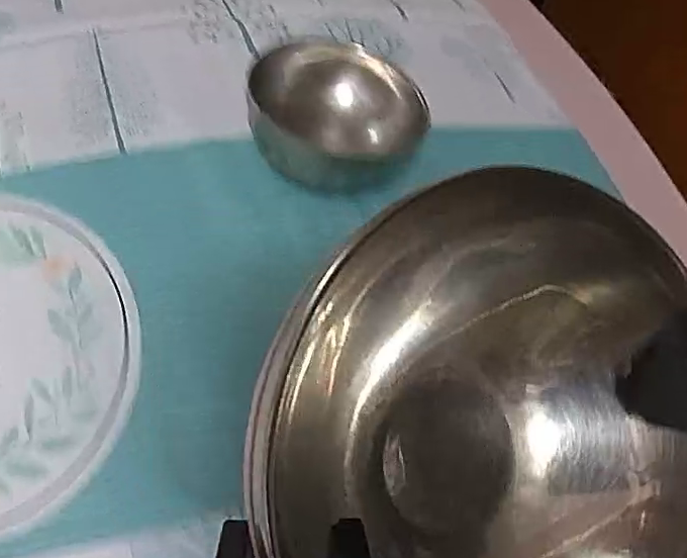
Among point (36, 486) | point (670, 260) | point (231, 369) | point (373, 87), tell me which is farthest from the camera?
point (373, 87)

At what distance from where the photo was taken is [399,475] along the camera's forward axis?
5.66 inches

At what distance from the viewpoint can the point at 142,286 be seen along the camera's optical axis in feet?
1.057

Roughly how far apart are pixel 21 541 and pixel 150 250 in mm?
171

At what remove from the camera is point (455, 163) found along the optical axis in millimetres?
444

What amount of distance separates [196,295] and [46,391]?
3.73 inches

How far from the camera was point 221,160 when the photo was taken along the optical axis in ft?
1.266

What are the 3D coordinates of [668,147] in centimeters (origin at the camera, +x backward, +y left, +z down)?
(-174.9, -102.1, -44.8)

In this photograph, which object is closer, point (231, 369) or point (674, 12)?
point (231, 369)

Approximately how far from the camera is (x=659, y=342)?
0.471 ft

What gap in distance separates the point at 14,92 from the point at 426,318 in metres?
0.364

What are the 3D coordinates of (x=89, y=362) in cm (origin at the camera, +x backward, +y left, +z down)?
(-29.0, 12.6, 3.9)

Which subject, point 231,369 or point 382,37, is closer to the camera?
point 231,369

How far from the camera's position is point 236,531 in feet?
0.335

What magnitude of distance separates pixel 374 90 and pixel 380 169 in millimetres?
67

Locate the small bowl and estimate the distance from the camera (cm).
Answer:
(337, 113), 39.0 cm

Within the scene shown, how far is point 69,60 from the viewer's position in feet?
1.339

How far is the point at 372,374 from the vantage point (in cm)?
14.4

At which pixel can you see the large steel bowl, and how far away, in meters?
(499,436), 0.152 meters
